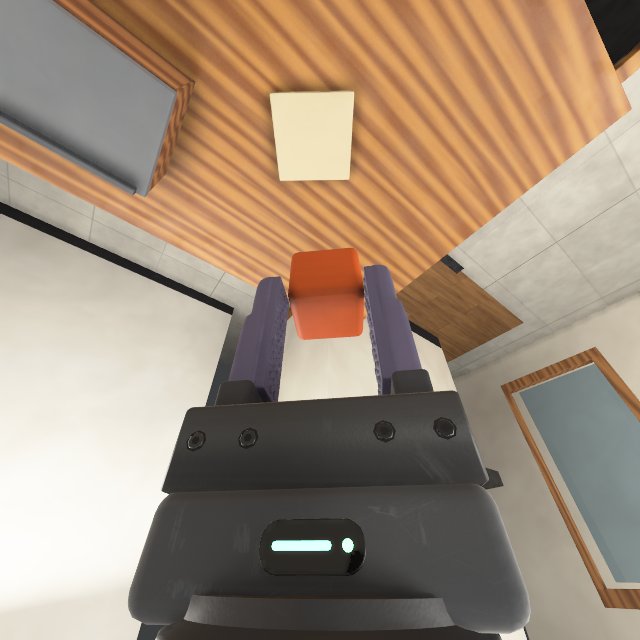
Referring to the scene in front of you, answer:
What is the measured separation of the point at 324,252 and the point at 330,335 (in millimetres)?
44

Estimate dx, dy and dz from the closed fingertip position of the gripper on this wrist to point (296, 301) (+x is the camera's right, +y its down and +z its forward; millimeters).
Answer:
(-13, 7, 3)

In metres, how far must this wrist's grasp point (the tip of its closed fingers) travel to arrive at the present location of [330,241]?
0.379

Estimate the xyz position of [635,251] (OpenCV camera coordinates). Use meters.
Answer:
(2.066, -0.449, 1.864)

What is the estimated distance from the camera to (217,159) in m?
0.394

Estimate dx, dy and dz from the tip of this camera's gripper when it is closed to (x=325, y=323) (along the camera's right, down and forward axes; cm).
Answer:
(0.1, 1.8, 1.5)

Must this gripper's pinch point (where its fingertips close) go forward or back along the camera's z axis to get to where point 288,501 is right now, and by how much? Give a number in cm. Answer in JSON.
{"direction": "back", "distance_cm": 7.3}

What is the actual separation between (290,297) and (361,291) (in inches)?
1.30

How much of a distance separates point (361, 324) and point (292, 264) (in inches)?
1.85

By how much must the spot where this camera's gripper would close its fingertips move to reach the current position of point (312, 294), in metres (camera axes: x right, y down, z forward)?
(-0.005, 0.004, 0.001)

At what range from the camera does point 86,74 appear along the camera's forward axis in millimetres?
272

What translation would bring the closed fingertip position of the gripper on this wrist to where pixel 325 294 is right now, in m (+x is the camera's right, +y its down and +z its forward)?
(0.001, 0.004, 0.001)

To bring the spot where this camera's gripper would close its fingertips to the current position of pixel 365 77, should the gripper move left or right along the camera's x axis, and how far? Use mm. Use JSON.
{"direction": "right", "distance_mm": 51}

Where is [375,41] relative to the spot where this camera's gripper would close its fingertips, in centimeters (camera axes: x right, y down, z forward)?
(5.8, -28.4, 17.8)

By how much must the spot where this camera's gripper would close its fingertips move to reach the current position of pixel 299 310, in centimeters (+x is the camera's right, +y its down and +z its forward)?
(-1.2, 1.1, 0.8)

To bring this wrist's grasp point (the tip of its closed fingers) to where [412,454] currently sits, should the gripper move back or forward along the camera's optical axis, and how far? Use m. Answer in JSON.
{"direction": "back", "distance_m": 0.070}

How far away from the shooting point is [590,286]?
208.7 centimetres

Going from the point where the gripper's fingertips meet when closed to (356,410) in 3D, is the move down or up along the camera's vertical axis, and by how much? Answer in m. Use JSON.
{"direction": "down", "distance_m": 0.037}

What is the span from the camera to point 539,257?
1902mm

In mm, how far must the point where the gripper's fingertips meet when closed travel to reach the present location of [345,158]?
328
